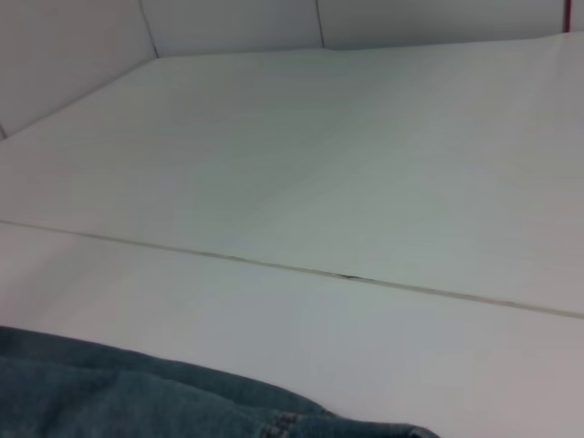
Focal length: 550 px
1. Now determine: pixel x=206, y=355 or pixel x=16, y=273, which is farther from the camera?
pixel x=16, y=273
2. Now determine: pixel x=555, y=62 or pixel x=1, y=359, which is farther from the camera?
pixel x=555, y=62
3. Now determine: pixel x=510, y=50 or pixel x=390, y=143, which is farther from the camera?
pixel x=510, y=50
